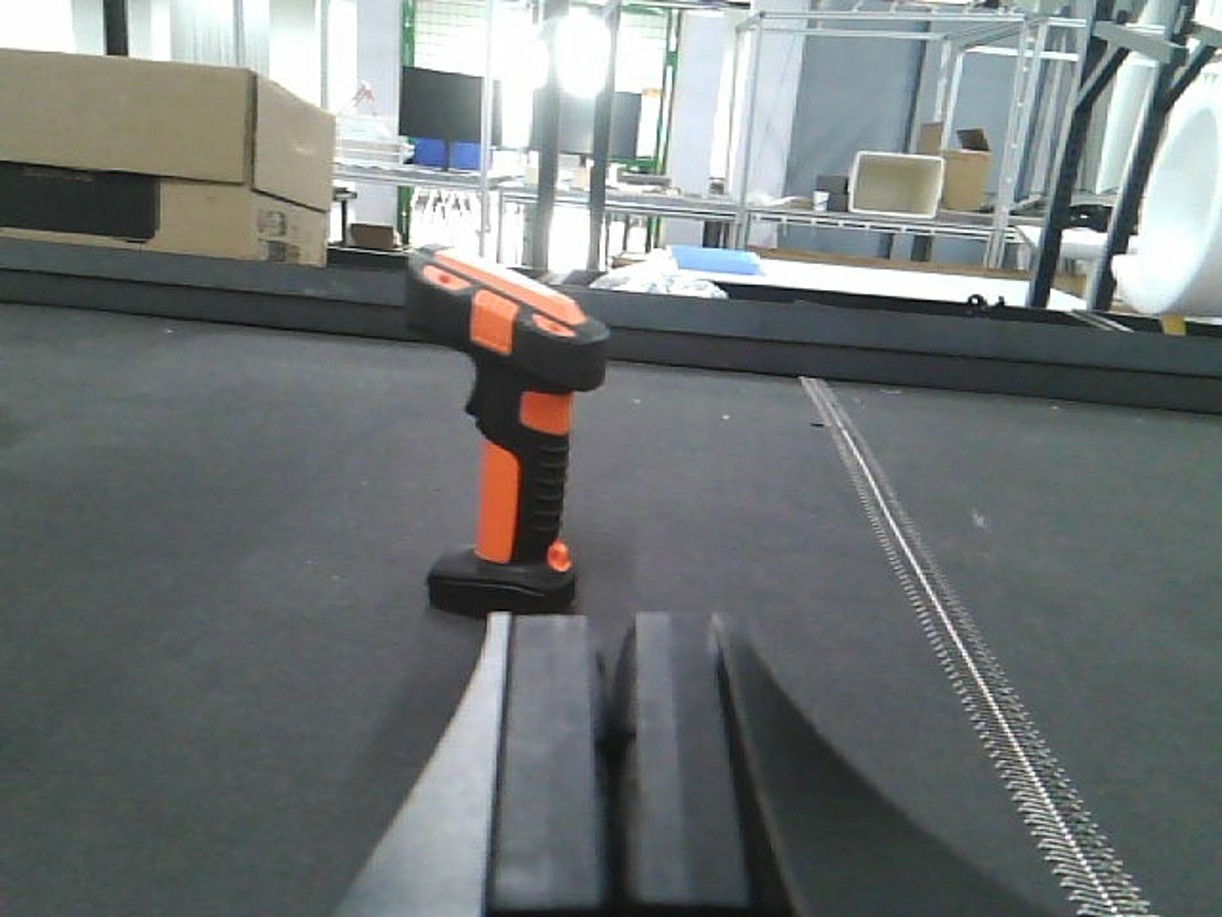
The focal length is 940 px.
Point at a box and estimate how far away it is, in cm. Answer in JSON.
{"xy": [231, 144], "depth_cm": 105.0}
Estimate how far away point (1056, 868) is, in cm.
35.0
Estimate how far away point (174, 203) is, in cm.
107.0
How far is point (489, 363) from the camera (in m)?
0.42
